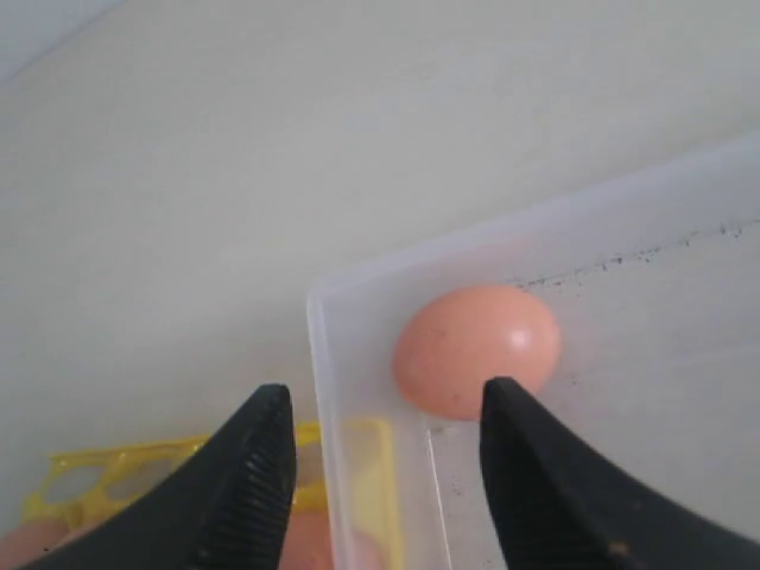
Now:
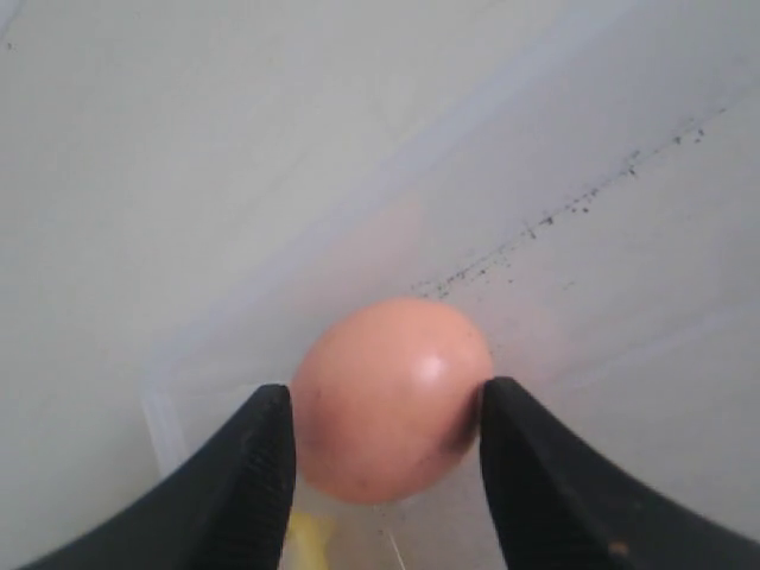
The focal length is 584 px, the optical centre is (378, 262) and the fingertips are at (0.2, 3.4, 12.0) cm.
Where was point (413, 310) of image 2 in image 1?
[506, 298]
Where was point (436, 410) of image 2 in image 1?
[517, 367]
